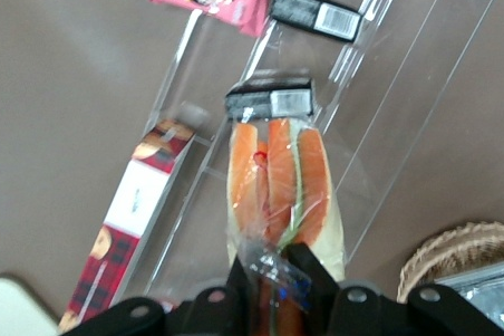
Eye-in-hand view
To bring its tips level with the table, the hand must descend 14.1 inches.
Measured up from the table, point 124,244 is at 4.4 inches.
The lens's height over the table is 19.5 inches.
